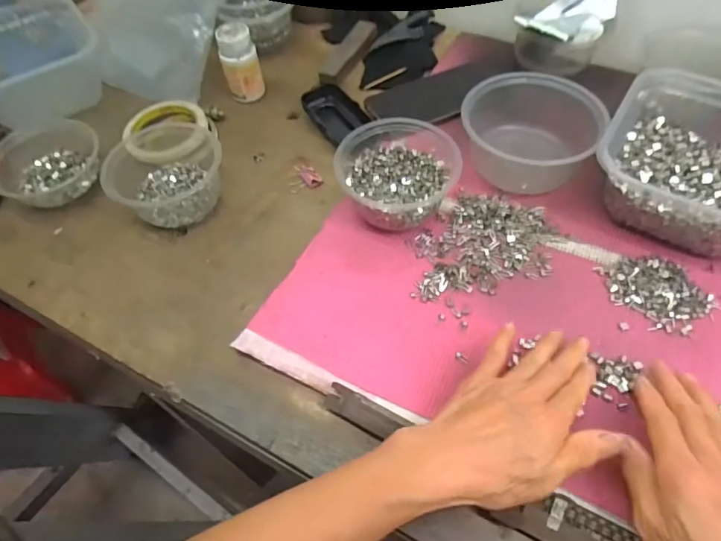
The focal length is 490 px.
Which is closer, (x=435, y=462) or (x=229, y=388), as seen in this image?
(x=435, y=462)

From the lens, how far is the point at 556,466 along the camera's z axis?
0.998 ft

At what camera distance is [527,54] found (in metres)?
0.584

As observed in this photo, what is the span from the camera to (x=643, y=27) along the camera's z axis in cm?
59.9

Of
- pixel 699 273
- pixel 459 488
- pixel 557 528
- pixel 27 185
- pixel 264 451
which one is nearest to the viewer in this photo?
pixel 459 488

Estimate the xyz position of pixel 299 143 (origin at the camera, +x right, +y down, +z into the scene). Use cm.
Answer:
(-7.3, -15.0, 57.5)

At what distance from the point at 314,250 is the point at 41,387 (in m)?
0.908

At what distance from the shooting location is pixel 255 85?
0.607 metres

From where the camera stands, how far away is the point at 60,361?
42.15 inches

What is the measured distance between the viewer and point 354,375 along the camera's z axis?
40.0 cm

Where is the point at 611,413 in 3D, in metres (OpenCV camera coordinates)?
(0.193, 0.110, 0.373)

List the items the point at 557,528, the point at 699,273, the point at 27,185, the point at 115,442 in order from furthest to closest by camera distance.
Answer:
the point at 115,442
the point at 27,185
the point at 699,273
the point at 557,528

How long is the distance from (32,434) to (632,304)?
2.929 ft

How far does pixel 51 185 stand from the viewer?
1.720ft

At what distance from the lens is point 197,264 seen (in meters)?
0.479

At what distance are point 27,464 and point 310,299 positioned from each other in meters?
0.700

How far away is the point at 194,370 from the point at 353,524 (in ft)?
0.673

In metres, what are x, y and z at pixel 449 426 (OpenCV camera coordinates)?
(0.057, 0.100, 0.313)

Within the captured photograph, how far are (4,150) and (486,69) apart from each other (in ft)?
1.904

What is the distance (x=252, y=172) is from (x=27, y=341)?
2.550 feet

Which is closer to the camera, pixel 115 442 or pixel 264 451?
pixel 264 451

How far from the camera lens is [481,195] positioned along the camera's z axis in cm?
49.4

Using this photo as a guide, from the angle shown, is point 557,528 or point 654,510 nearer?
point 654,510
